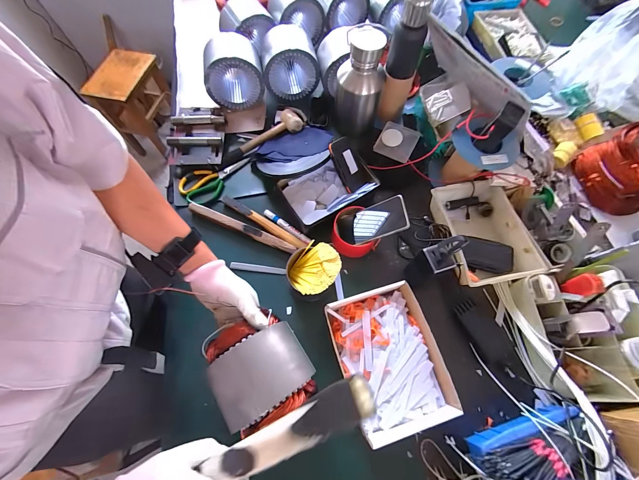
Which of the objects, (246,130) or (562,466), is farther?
(246,130)

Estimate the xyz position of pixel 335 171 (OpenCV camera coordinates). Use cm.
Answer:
(4.0, -17.3, 68.9)

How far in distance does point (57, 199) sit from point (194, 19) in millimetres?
1157

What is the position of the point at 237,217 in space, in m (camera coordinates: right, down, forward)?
(-0.197, -0.054, 0.656)

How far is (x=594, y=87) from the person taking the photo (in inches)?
30.77

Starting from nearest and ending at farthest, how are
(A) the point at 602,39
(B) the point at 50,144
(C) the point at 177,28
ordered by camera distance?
1. (B) the point at 50,144
2. (A) the point at 602,39
3. (C) the point at 177,28

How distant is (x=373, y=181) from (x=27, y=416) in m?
0.663

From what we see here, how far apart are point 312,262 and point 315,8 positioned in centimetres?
76.0

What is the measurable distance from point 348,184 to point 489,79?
361 millimetres

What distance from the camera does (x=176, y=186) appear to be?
27.40 inches

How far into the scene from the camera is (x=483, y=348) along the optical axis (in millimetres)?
558

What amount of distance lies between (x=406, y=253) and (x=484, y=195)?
260mm

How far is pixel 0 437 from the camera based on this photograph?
24.0cm

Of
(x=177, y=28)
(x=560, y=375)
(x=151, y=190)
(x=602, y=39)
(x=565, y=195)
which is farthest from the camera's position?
(x=177, y=28)

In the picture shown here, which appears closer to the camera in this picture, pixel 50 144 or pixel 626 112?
pixel 50 144

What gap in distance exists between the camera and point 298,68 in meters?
0.741

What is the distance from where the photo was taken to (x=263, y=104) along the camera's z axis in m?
0.801

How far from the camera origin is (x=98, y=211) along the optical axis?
0.308 m

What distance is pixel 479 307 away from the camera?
598 millimetres

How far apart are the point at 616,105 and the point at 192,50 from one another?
149.6 centimetres

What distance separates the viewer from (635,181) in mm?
654

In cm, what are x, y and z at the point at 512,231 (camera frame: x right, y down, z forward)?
(44.6, -1.9, 63.0)
